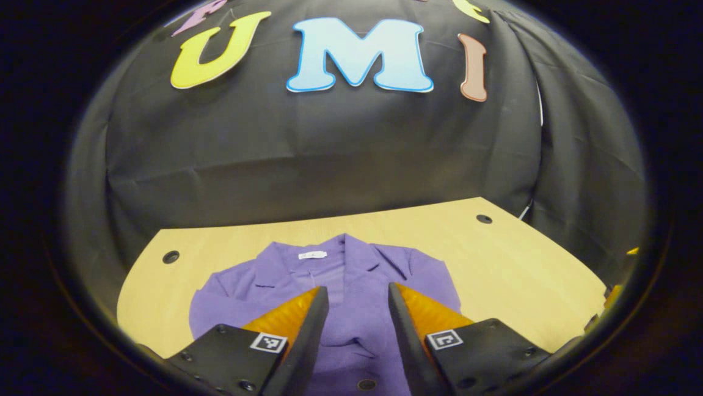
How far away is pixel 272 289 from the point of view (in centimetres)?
30.0

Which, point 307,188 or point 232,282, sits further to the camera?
point 307,188

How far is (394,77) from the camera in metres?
0.40

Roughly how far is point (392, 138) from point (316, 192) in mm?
266

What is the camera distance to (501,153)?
0.56 meters

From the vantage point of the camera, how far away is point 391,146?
49.7cm

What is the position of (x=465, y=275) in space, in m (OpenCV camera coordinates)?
(0.230, 0.180, 0.320)

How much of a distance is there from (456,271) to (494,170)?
1.692 ft

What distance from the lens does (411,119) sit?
0.46 metres

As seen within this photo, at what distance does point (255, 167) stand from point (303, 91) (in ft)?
0.83

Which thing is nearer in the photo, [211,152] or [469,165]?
[211,152]

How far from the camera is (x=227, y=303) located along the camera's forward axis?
22.4 centimetres

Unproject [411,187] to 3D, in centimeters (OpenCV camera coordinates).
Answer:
(18.4, -3.7, 57.9)

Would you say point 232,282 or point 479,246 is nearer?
point 232,282

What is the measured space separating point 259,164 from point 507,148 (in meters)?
0.85

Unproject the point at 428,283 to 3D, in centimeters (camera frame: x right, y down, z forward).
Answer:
(13.0, 16.5, 28.4)

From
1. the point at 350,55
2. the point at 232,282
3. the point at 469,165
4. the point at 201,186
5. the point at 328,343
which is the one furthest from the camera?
the point at 469,165

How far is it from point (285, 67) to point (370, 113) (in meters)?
0.26

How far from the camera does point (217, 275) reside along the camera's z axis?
294mm

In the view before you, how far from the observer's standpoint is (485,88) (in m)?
0.43

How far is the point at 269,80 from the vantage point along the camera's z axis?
0.37 meters

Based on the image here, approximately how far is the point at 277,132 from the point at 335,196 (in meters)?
0.25

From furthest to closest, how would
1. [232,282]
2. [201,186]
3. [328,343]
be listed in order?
[201,186]
[232,282]
[328,343]
